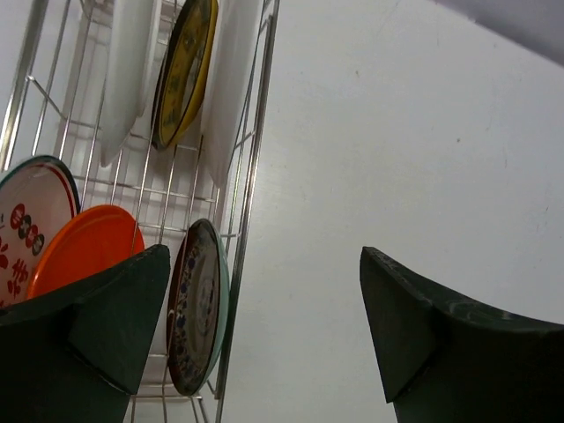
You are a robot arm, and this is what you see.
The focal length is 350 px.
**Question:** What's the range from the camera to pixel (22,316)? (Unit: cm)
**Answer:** about 7.1 centimetres

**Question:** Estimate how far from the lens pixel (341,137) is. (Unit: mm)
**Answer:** about 482 millimetres

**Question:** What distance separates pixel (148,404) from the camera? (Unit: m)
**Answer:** about 0.377 metres

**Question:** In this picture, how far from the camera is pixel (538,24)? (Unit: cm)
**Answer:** about 59.1 centimetres

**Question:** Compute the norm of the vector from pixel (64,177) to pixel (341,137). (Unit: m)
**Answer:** about 0.342 metres

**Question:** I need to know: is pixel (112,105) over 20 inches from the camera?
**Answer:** no

